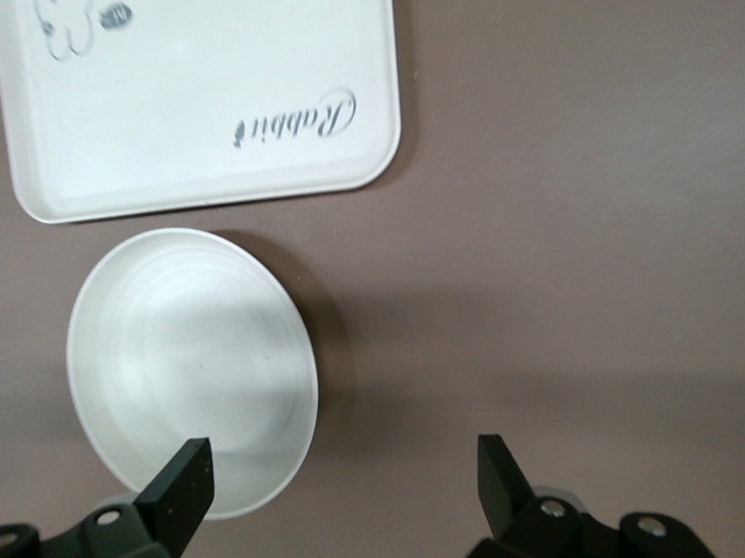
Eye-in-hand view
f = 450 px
Compared with the jaws, the round cream plate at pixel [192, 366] is off to the left.
In this image, the rectangular tray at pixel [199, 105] sits on the gripper's left.
Moving straight along its axis, the tool tip reaches the level of the round cream plate after 0.162 metres.
Along where the gripper points, the separation between its tips and the rectangular tray is 0.160 metres.
To be aimed dead at the rectangular tray, I should move in my camera view up.
